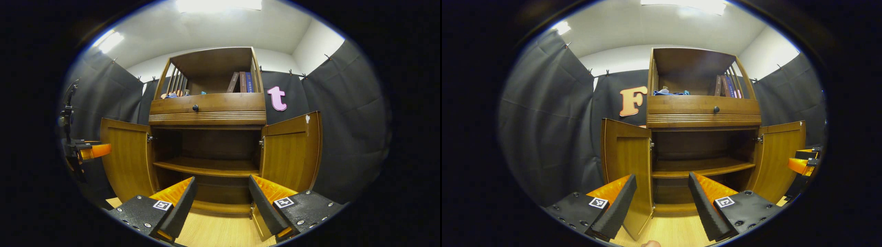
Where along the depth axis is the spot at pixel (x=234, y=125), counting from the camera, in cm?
I'd say 41.6 cm.
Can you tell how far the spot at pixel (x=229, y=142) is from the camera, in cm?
About 80.4 cm from the camera.
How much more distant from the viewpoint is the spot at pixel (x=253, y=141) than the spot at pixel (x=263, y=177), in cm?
41.7 cm.
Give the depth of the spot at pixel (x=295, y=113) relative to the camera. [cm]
Its depth is about 86.1 cm.
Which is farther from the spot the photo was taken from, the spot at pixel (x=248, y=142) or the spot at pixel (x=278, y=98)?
It would be the spot at pixel (x=278, y=98).
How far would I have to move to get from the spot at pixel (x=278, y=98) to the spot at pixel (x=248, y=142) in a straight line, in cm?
~57.4 cm
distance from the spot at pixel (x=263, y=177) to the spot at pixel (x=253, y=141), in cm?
~43.5 cm
